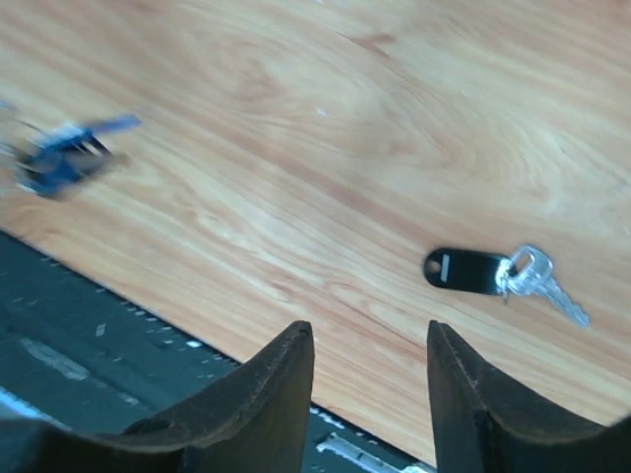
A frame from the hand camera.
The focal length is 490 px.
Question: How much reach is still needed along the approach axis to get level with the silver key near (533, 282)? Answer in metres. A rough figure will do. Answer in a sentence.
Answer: The forward distance from the fingertips along the gripper's pointing direction to the silver key near (533, 282) is 0.08 metres.

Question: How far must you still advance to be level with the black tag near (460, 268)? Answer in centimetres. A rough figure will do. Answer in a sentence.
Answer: The fingertips would draw even with the black tag near (460, 268) after a forward move of 8 centimetres.

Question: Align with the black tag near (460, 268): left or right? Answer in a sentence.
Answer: In the photo, the black tag near (460, 268) is found to the right of the gripper.

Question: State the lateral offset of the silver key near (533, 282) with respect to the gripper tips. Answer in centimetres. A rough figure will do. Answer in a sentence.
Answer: Relative to the jaws, the side-to-side position of the silver key near (533, 282) is 9 centimetres right.

